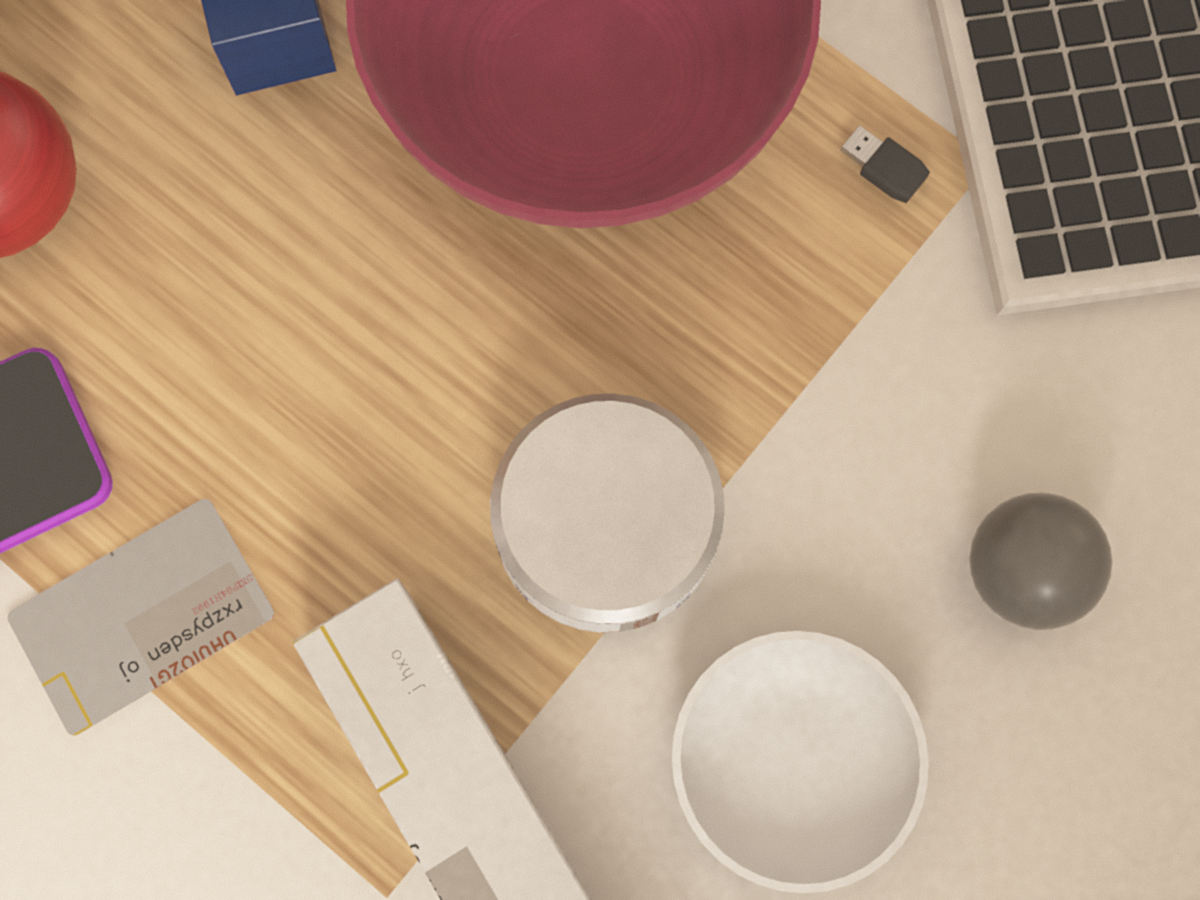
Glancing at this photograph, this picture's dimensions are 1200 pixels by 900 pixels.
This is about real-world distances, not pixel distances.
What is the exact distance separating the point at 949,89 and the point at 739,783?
29.2 cm

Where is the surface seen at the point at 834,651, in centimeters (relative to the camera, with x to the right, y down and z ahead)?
(8.5, 7.3, 54.3)

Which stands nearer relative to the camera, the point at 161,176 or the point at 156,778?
the point at 156,778

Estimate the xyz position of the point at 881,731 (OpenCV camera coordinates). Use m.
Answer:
(0.103, 0.103, 0.546)

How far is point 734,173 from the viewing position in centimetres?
54.5

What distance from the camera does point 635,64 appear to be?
2.012 ft

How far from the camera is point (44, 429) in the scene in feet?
1.87

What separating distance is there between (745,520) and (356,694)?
161 mm

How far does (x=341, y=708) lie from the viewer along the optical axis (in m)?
0.52

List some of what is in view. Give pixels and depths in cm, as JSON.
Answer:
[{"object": "can", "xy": [606, 512], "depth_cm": 53.7}, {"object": "USB stick", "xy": [886, 164], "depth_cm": 59.9}]

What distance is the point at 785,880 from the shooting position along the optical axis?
52.1 centimetres

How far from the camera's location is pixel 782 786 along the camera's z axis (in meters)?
0.55

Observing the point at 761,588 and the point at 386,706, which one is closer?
the point at 386,706

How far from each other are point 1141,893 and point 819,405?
0.21 meters

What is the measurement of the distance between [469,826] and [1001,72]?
35.9 cm

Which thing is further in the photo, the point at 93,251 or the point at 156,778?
the point at 93,251

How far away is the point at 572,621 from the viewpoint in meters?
0.54

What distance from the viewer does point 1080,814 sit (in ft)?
1.80
